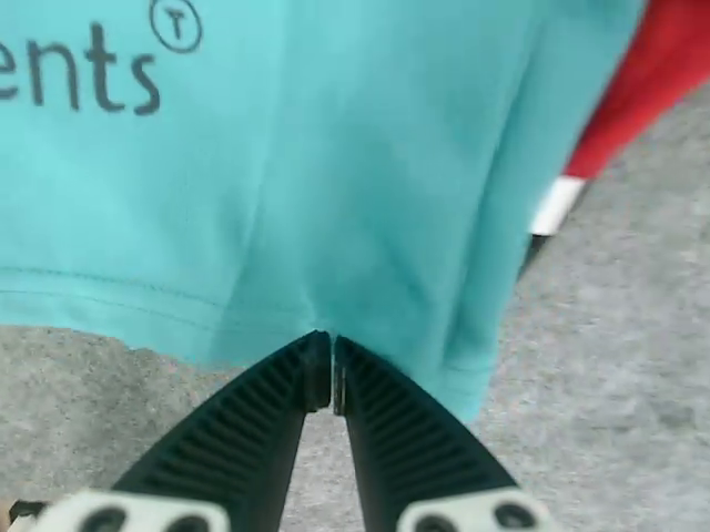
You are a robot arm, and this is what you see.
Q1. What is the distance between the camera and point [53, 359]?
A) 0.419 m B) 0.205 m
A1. B) 0.205 m

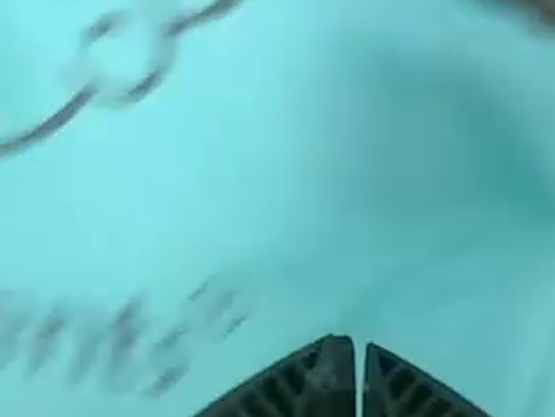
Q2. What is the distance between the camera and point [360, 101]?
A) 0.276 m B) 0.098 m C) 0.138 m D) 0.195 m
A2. D) 0.195 m

